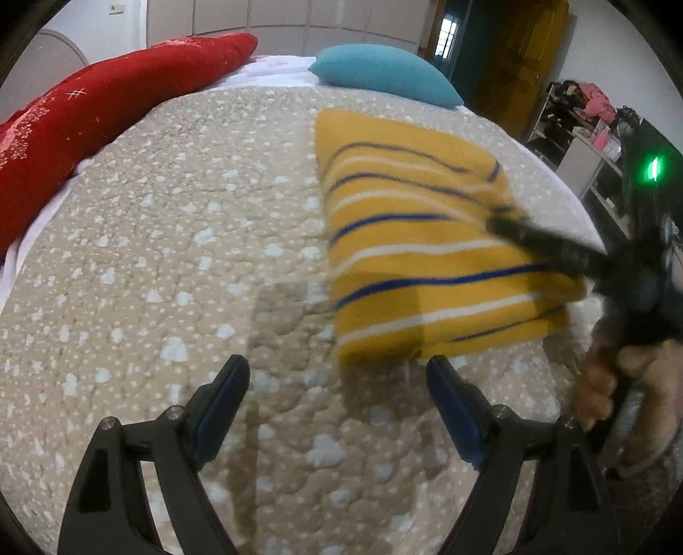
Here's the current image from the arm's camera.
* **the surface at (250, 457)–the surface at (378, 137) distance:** 252 millimetres.
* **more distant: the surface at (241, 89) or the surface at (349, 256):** The surface at (241, 89).
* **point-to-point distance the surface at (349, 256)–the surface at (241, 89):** 485 millimetres.
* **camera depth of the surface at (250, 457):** 107 millimetres.
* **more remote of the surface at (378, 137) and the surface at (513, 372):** The surface at (378, 137).
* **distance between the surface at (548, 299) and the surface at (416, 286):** 112 millimetres.
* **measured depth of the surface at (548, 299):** 144 millimetres.
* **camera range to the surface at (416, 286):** 130 millimetres.
